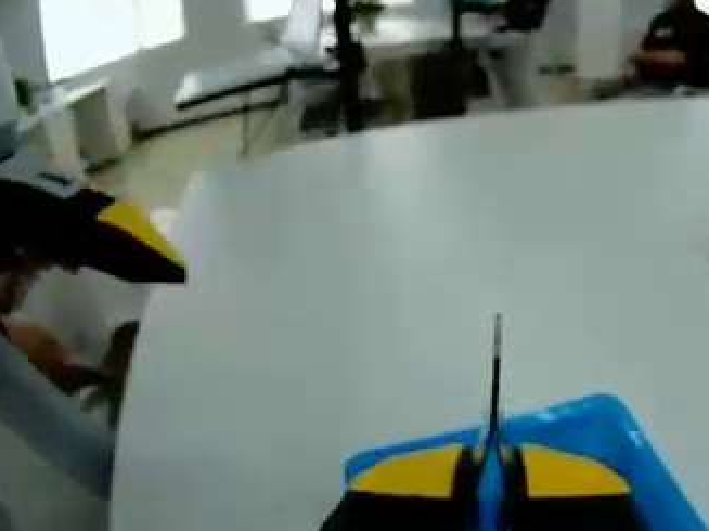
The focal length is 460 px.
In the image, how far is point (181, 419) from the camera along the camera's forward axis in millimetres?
279

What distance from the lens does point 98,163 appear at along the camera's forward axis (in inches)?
135.06

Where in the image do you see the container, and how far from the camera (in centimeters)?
(647, 493), 14.2 centimeters

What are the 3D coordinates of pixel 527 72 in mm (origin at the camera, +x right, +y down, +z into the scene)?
(845, -984, 2060)

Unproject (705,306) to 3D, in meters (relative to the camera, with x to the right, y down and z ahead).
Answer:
(0.256, 0.038, 0.268)

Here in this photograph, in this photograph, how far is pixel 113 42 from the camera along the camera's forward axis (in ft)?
11.083

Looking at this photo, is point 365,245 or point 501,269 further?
point 365,245

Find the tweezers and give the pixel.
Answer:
[495,382]

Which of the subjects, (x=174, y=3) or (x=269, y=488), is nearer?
(x=269, y=488)

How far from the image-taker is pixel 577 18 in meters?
3.252

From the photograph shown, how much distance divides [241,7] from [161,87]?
99.2 cm

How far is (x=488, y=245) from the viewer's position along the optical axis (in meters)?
0.389

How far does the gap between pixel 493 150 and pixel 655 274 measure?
32.2 cm

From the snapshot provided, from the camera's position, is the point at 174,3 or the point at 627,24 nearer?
the point at 627,24

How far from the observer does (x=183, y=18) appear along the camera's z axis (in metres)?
3.386

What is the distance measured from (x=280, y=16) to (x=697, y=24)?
3.183m

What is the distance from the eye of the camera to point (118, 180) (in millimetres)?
2978

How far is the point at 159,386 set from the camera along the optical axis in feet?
1.003

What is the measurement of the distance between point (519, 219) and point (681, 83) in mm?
1784
